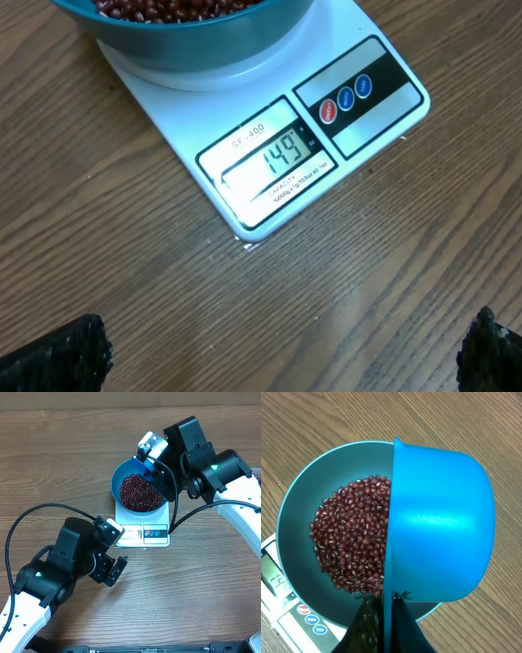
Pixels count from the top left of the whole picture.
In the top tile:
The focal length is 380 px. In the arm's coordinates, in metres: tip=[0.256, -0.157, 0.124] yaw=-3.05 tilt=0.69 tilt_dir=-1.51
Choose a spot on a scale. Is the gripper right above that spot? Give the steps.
Scale: pixel (274, 157)
Spot straight below the gripper: (285, 313)
Gap right in the image ≈ -0.008 m
Gap up in the image ≈ 0.091 m
Image right, in the arm's axes = (cos(yaw), sin(yaw)) = (cos(-3.05), sin(-3.05)) = (-0.996, -0.091)
Image up, in the arm's axes = (-sin(yaw), cos(yaw)) = (0.091, -0.996)
Move = gap right * image right + gap up * image up = -0.008 * (-0.996, -0.091) + 0.091 * (0.091, -0.996) = (0.016, -0.090) m
Target = tip + move = (0.256, -0.157) + (0.016, -0.090) = (0.272, -0.247) m
Distance to move = sqrt(0.016^2 + (-0.090)^2) = 0.091 m
Lined up (within 0.02 m)? 0.091 >= 0.02, so no
